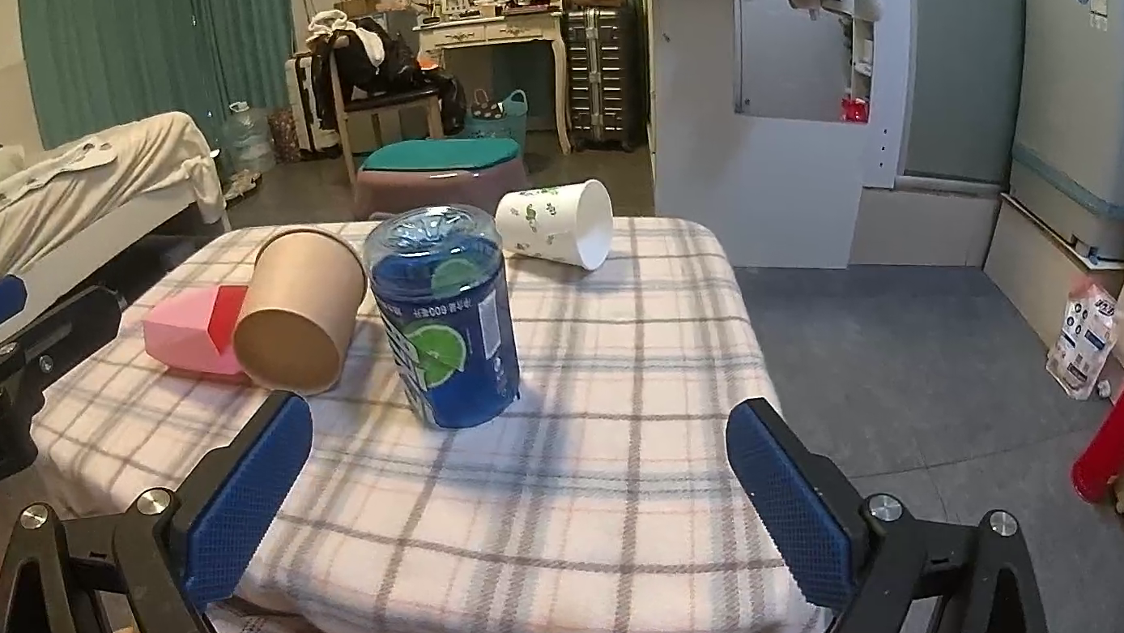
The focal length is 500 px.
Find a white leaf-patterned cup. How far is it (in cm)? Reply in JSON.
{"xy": [555, 224], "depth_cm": 38.6}
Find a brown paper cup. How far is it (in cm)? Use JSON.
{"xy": [304, 315], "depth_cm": 27.2}
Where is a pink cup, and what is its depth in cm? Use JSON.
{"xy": [190, 327], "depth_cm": 28.6}
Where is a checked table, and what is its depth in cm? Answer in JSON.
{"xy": [601, 478], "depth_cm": 22.7}
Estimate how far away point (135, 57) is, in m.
2.48
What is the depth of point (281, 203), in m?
2.25
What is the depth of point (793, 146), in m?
1.16
